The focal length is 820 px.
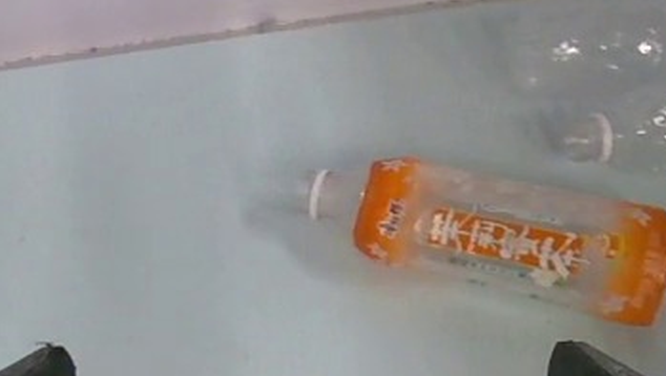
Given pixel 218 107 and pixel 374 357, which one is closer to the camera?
pixel 374 357

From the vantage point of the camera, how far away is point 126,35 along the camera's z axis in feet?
2.17

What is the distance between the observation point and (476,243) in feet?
1.47

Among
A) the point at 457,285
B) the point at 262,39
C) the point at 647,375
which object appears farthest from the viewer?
the point at 262,39

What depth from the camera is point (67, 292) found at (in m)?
0.49

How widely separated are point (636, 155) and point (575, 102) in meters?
0.05

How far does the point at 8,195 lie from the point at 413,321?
11.21 inches

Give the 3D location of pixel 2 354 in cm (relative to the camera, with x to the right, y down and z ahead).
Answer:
(-19.2, 9.6, 46.4)

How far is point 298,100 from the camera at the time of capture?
0.60 m

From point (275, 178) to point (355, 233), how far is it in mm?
101

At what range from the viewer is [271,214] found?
1.738 ft

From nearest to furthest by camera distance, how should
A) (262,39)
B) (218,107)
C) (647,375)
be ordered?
(647,375) < (218,107) < (262,39)

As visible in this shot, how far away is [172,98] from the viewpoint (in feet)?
2.00

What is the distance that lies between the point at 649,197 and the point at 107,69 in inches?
15.82

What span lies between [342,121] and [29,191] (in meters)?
0.22

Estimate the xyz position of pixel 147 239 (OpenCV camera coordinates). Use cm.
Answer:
(-11.8, 3.3, 52.0)

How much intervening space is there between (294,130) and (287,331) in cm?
16.6

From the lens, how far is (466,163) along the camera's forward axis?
0.56 m

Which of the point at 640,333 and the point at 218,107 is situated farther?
the point at 218,107

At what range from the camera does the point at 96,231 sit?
20.69 inches

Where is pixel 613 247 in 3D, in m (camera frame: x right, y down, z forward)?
(0.147, 0.032, 0.430)

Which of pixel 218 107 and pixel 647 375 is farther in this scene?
pixel 218 107

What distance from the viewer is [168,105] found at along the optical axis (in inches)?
23.85
